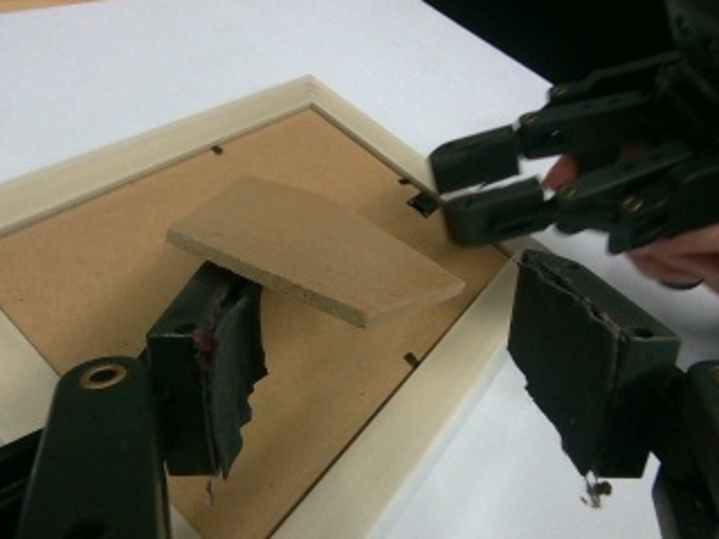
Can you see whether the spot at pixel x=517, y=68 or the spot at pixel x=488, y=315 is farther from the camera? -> spot at pixel x=517, y=68
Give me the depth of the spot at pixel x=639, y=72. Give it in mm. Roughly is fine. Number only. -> 212
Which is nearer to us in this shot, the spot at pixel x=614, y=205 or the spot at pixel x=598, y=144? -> spot at pixel x=614, y=205
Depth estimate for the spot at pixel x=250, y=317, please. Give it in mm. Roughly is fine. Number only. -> 90
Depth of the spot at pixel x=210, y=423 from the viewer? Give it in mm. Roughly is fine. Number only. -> 74
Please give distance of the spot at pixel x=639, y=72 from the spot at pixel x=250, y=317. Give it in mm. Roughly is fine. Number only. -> 208
